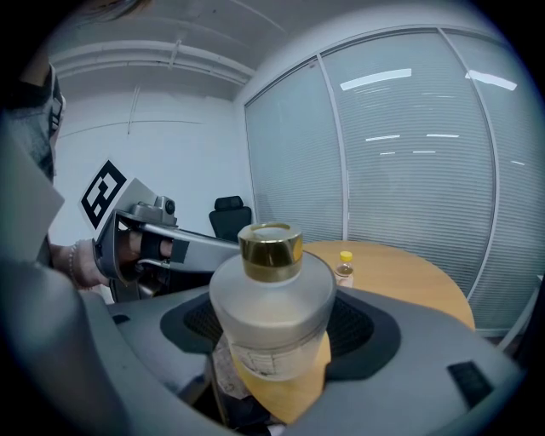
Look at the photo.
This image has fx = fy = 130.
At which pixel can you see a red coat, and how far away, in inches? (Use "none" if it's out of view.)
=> none
What distance separates pixel <226, 175> from the camera in inches?
=> 61.5 inches
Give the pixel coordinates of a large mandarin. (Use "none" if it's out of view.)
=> none
At which pixel can you see any container, and how far away, in inches? (Use "none" if it's out of view.)
=> <272, 314>, 2.0 inches
Given the bottle @ <344, 267> and pixel <364, 175>, return the one farther from the camera. (Use "none" if it's out of view.)
=> Pixel <364, 175>
